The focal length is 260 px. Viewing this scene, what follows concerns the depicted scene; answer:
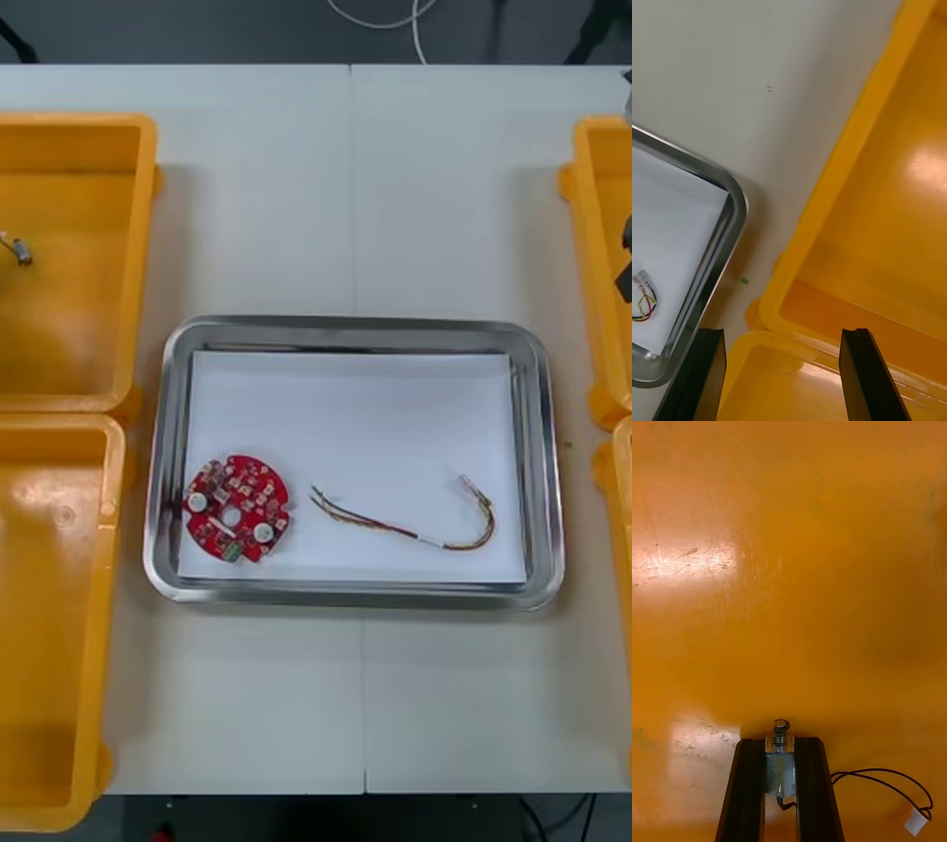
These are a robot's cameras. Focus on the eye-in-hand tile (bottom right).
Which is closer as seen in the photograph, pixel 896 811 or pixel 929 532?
pixel 929 532

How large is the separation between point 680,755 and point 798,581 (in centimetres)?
8.3

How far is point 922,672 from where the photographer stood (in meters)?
0.091

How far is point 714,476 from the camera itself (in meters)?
0.079

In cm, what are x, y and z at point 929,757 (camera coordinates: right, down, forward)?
(5.7, 5.1, 9.8)

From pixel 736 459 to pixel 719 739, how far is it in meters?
0.098

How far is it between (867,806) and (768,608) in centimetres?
9.1

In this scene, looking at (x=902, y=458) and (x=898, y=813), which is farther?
(x=898, y=813)

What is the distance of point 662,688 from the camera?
0.096 m

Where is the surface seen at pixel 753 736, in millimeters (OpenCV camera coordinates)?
(-12, 43, 100)

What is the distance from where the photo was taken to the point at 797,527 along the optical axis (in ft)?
0.268

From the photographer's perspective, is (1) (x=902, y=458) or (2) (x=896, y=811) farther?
(2) (x=896, y=811)

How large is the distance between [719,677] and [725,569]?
1.53 inches

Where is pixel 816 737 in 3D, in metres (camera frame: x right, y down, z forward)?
(0.013, 0.042, 0.097)

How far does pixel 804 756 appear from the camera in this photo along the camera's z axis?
8.8cm

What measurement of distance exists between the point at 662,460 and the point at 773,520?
0.125ft

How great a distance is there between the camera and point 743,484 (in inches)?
3.12

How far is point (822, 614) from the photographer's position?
88 mm

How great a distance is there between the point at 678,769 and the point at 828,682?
0.235 feet

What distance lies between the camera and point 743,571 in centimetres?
8.5

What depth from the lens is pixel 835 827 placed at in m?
0.065
